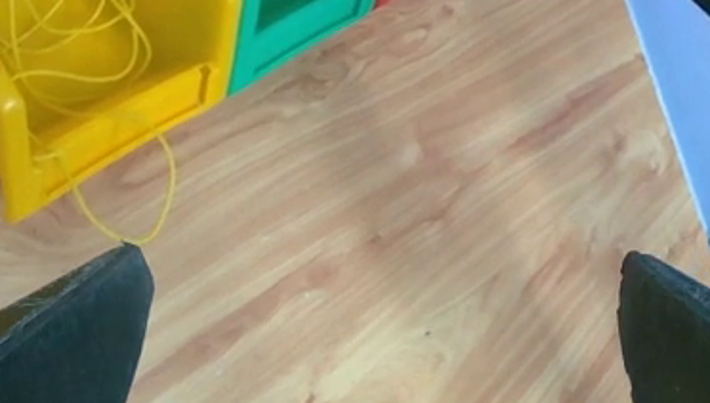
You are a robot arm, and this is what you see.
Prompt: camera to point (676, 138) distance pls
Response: 34.4 inches.

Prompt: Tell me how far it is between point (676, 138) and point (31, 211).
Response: 28.5 inches.

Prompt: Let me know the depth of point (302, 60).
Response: 19.0 inches.

